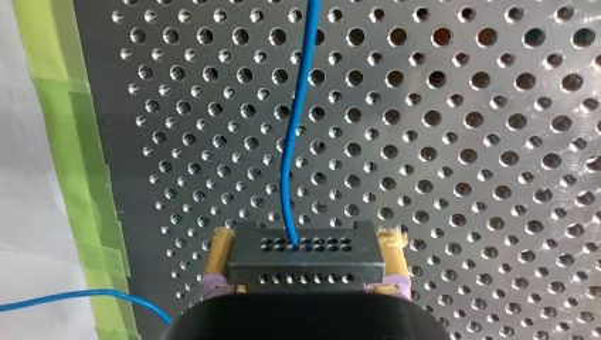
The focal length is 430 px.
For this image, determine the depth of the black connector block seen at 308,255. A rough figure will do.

approximately 12 centimeters

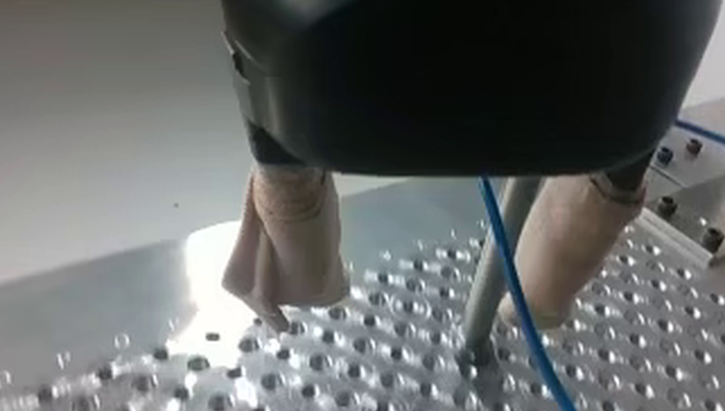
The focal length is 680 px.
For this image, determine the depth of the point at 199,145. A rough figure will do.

approximately 164 centimeters

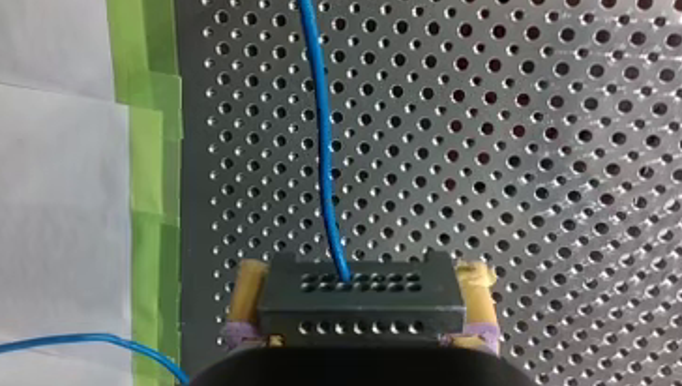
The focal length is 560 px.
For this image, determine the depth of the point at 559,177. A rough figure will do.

approximately 37 centimeters

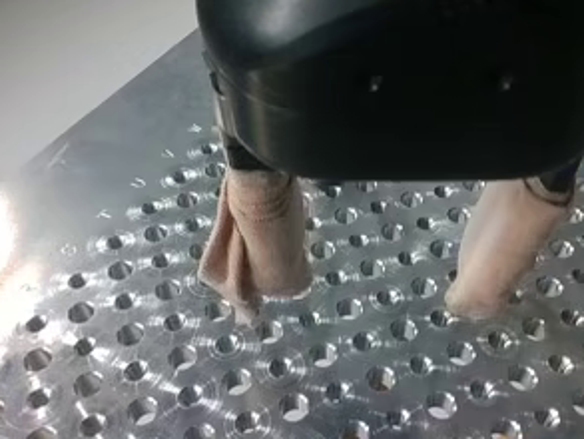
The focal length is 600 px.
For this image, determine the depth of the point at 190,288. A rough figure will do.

approximately 22 centimeters

